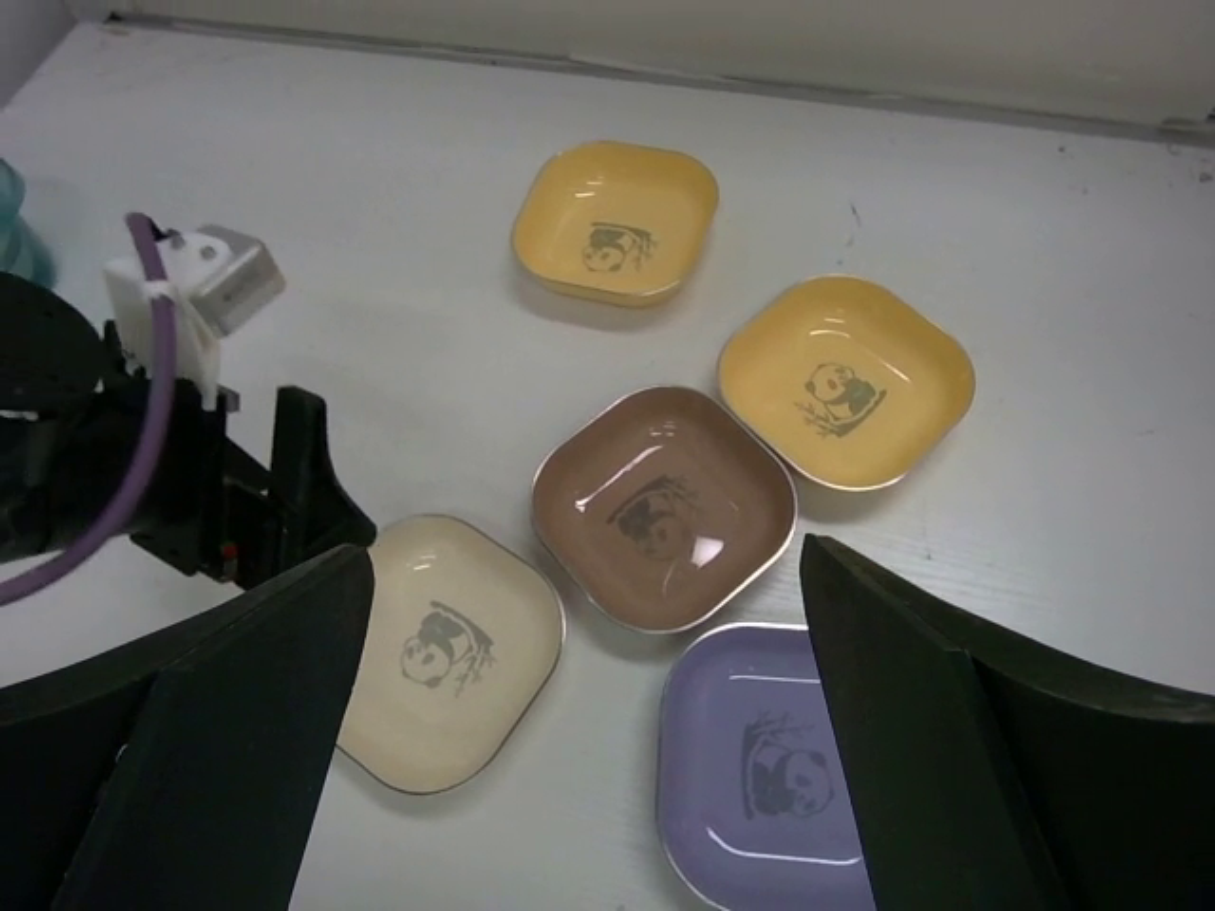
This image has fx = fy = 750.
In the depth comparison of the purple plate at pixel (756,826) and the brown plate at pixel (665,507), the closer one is the purple plate.
